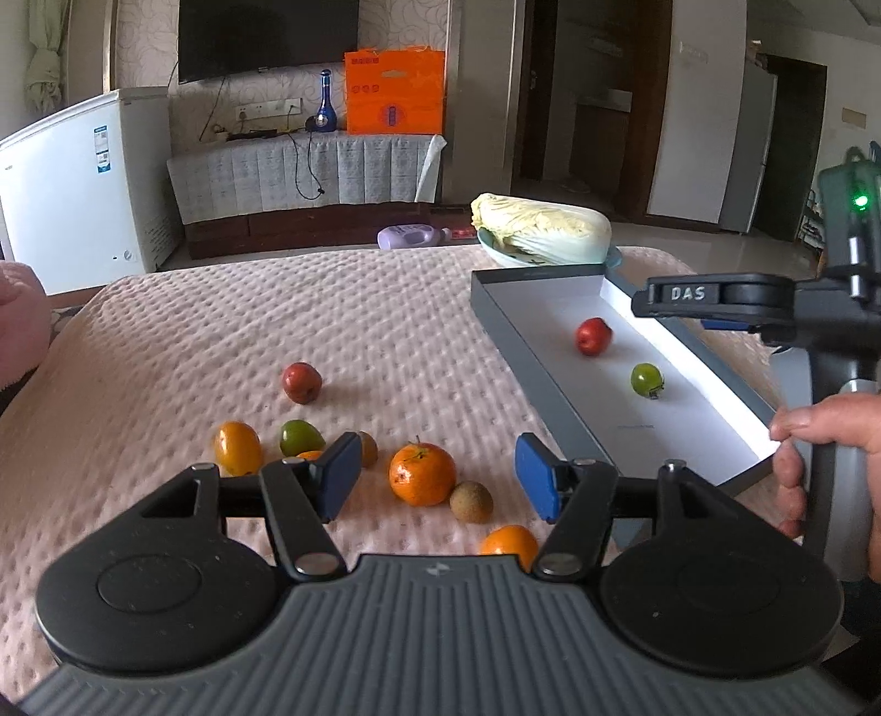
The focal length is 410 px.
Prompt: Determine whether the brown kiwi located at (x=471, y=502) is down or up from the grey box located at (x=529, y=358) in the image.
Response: Down.

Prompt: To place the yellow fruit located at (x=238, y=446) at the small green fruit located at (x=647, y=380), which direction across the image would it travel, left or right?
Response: Right.

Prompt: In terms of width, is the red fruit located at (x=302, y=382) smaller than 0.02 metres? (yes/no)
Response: No.

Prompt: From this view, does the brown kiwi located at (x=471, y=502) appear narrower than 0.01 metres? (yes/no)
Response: No.

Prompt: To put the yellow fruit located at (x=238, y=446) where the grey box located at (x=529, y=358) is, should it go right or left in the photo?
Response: Right.

